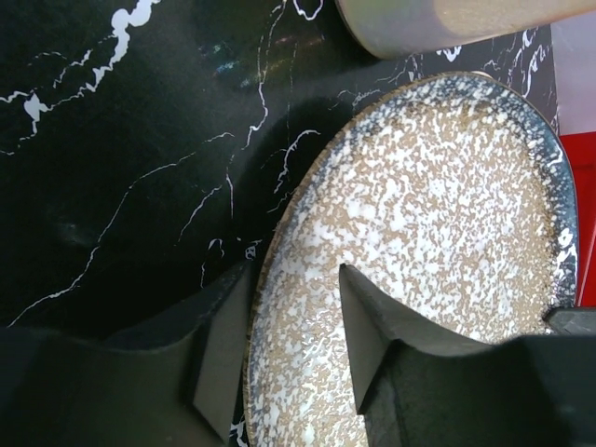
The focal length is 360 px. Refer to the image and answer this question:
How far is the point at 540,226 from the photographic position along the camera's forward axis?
25.6cm

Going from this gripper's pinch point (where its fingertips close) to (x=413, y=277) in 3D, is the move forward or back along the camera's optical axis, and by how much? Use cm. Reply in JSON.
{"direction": "forward", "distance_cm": 4.8}

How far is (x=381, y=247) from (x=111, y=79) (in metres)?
0.133

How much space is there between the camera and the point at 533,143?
22.7 centimetres

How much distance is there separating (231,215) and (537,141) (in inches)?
7.94

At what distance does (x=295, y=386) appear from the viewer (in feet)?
0.533

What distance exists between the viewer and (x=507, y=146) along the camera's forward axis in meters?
0.220

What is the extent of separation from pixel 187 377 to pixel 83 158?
75mm

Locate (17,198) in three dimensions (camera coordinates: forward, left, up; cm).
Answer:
(9.7, 7.6, 0.8)

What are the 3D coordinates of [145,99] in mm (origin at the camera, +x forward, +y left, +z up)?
(117, 50, 42)

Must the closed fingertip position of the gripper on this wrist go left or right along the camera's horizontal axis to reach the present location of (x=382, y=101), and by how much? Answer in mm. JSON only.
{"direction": "right", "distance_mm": 38}

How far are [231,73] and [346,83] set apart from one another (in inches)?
2.81

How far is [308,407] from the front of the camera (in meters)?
0.170

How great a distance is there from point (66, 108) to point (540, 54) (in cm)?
51.1

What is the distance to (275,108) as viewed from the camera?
6.12 inches

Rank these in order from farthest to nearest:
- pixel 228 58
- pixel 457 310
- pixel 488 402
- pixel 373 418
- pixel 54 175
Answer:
1. pixel 457 310
2. pixel 228 58
3. pixel 54 175
4. pixel 373 418
5. pixel 488 402

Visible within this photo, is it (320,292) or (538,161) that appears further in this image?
(538,161)

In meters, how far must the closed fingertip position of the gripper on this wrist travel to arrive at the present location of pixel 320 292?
0.022

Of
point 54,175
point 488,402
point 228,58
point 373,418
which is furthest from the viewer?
point 228,58

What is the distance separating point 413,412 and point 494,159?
0.199 m

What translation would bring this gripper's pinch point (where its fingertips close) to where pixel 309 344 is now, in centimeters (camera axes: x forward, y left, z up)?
(1.5, -0.7, -3.4)

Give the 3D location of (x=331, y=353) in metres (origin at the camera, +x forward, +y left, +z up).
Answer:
(0.172, -0.015, -0.060)

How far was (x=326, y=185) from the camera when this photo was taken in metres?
0.154

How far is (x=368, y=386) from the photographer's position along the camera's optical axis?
8.7 cm

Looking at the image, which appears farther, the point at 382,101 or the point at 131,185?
the point at 382,101

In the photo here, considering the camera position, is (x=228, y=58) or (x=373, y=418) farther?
(x=228, y=58)

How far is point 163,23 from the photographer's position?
0.119 m
